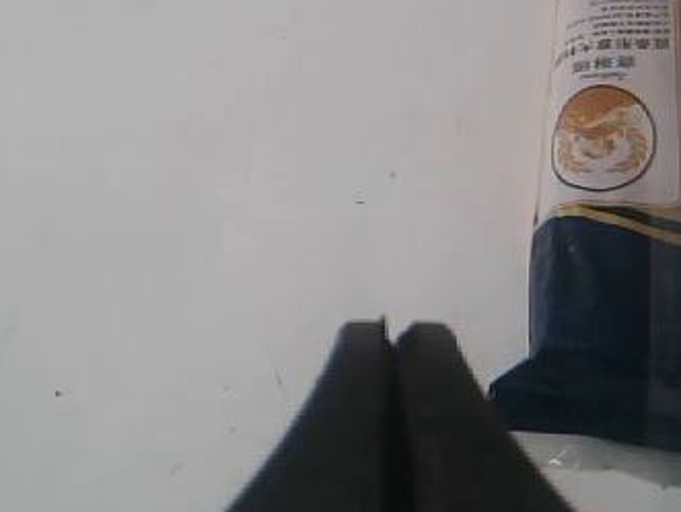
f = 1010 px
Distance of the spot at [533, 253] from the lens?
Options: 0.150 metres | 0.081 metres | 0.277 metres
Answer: 0.277 metres
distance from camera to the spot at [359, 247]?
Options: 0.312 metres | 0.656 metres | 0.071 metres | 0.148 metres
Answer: 0.312 metres
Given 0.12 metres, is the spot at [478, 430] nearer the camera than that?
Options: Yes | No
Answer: Yes
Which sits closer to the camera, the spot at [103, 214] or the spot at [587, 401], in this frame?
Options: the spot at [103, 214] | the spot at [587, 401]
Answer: the spot at [587, 401]
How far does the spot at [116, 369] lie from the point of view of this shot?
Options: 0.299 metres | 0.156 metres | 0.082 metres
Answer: 0.299 metres
